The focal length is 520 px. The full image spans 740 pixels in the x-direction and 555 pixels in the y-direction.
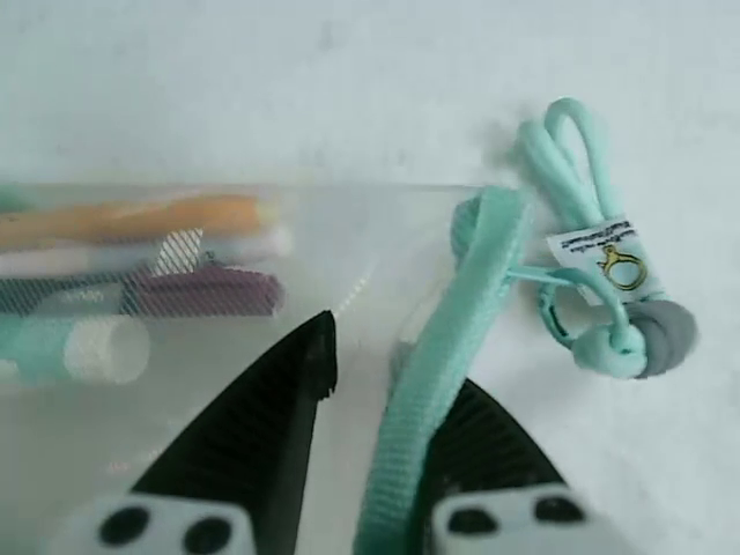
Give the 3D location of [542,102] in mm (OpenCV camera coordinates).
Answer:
(56, -62, 183)

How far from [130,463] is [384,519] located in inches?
4.48

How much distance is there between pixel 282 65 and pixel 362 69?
0.029 m

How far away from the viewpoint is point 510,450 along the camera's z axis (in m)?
0.096

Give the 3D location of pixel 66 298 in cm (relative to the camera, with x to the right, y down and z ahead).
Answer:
(-10.2, 0.7, 17.0)

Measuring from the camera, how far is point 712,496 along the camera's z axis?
0.166m

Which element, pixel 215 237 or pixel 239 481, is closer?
pixel 239 481

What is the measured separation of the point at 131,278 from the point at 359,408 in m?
0.086

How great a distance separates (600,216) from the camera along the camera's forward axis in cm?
16.8

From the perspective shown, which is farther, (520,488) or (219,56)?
(219,56)

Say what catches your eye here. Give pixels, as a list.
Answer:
- pull cord [578,231]

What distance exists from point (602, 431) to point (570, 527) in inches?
4.06

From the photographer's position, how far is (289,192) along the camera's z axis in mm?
181

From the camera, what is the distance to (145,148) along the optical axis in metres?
0.183

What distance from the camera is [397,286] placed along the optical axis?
0.178 meters

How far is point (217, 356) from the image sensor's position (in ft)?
0.578

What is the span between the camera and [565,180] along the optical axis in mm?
170
